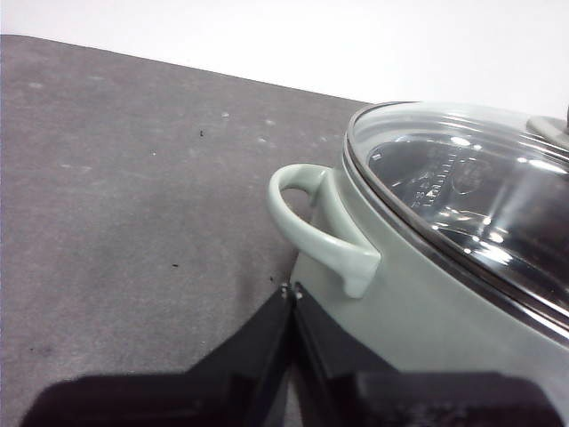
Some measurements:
depth of the spot at pixel [3, 254]
Around 0.270 meters
depth of the spot at pixel [180, 138]
Around 0.478 meters
depth of the spot at pixel [300, 103]
Around 0.693 meters
depth of the spot at pixel [546, 62]
Around 0.787 meters
